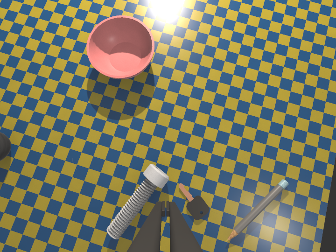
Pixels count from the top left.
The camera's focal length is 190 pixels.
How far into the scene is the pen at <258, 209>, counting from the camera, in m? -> ~0.238 m
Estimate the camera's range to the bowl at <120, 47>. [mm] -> ~277 mm
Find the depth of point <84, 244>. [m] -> ~0.239 m
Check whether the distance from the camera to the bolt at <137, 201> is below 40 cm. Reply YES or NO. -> YES
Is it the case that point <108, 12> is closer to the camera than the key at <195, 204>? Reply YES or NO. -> NO
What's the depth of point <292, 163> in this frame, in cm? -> ~25.5 cm
